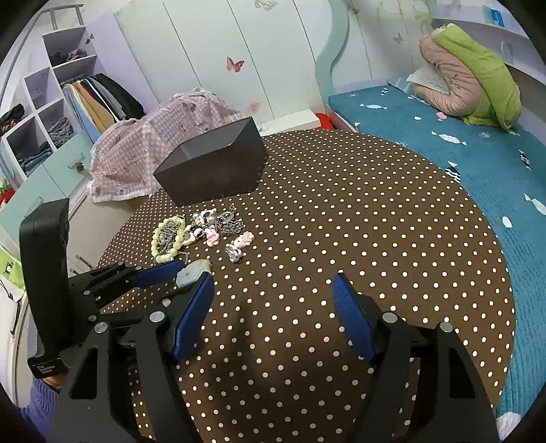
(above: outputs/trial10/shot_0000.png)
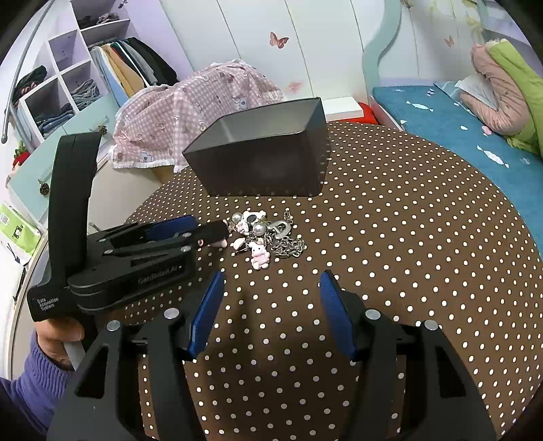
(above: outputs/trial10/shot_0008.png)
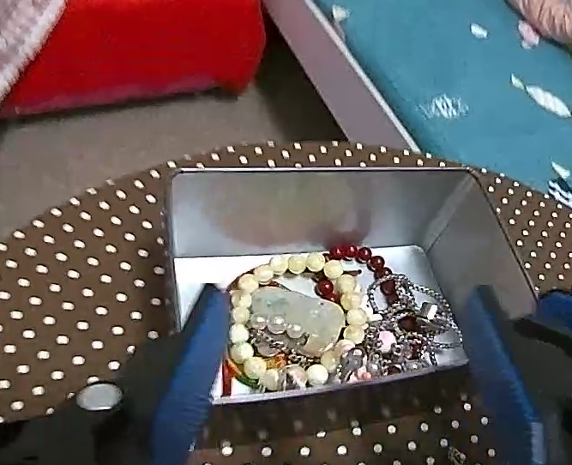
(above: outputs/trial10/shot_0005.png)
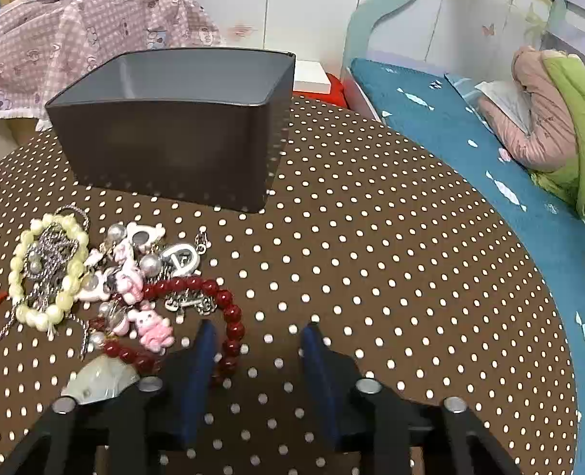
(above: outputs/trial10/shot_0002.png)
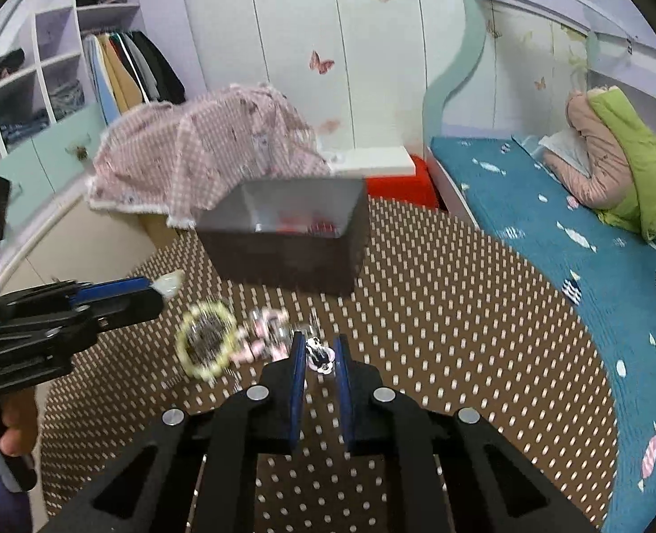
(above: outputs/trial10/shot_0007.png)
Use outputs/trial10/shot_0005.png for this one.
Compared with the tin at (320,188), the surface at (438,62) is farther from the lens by 70.7 centimetres.
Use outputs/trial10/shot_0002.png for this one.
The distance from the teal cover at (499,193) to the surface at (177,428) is 94.2 centimetres.
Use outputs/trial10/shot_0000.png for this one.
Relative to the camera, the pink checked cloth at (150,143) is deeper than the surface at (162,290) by 50.6 centimetres.
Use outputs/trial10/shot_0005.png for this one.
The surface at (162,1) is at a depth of 103.1 centimetres.
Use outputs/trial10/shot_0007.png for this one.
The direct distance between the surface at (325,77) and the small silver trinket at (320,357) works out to 142.3 centimetres.
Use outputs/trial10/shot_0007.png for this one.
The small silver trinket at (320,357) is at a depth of 13.0 centimetres.
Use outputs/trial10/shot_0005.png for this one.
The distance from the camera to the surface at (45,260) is 24.1 centimetres.
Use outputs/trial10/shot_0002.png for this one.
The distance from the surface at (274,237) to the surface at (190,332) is 6.8 centimetres.
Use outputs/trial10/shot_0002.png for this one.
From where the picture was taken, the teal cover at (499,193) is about 71.9 centimetres away.
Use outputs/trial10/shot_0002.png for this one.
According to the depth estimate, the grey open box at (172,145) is 13.9 centimetres from the camera.
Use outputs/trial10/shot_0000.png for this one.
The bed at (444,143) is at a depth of 59.3 centimetres.
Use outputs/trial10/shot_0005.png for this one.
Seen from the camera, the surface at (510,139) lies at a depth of 84.2 centimetres.
